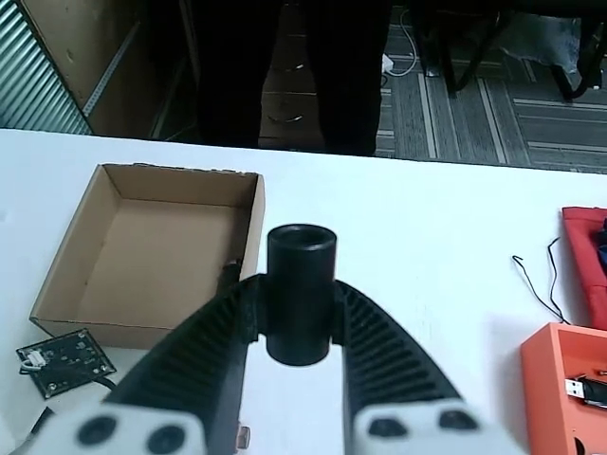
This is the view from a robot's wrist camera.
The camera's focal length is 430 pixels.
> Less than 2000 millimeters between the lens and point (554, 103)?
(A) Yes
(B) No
A
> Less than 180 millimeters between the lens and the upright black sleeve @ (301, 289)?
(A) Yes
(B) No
A
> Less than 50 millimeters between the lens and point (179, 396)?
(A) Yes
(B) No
B
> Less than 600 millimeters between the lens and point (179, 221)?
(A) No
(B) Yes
B
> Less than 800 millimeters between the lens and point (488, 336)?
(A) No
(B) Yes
B
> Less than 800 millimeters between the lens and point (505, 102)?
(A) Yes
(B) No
B
